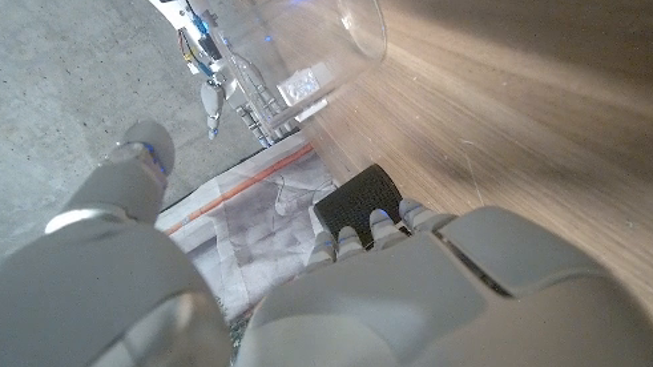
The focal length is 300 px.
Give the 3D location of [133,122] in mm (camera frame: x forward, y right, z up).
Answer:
(1035, -648, 189)

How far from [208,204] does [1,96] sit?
611 mm

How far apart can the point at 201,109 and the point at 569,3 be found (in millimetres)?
1160

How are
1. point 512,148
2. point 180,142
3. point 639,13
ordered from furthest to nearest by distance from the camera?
point 180,142
point 512,148
point 639,13

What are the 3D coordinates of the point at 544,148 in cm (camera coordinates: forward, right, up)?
(12.3, 9.3, 1.4)

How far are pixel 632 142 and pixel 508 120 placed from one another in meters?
0.048

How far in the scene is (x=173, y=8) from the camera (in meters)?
0.509

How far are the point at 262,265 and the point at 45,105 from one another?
769mm

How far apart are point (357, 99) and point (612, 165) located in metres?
0.245

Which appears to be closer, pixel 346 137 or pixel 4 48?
pixel 346 137

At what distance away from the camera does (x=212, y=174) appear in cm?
125.9

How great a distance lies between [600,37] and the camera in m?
0.083

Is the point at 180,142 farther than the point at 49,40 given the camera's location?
Yes

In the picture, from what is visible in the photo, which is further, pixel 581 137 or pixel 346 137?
pixel 346 137

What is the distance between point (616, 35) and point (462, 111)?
83 millimetres

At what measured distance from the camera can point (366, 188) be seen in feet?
1.229

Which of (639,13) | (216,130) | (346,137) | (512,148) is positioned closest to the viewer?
(639,13)

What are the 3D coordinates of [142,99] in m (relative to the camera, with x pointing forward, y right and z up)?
(1.006, -0.601, 0.256)

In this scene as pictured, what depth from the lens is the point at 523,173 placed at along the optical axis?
0.143 metres

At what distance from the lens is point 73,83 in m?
0.909

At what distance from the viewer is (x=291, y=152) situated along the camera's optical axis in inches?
46.68

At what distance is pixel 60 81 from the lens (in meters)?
0.896

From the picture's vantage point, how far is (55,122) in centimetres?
94.8
